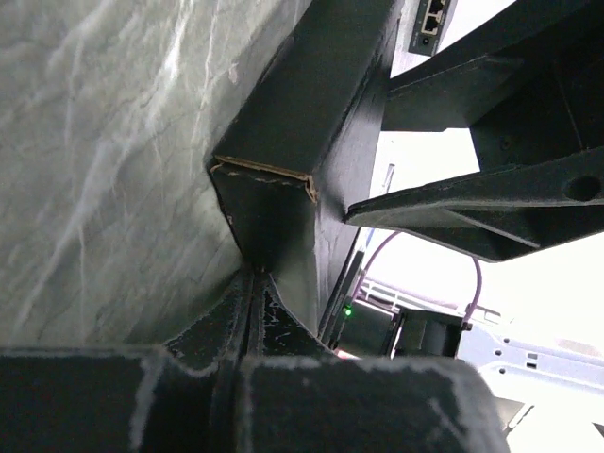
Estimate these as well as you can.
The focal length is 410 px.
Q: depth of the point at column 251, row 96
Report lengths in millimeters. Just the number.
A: 108
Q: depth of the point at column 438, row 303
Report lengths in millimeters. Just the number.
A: 790
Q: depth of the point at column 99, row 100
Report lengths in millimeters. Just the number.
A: 61
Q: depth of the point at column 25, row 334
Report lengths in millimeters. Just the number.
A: 61
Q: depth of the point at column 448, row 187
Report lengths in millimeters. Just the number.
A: 156
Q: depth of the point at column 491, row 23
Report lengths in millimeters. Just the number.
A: 160
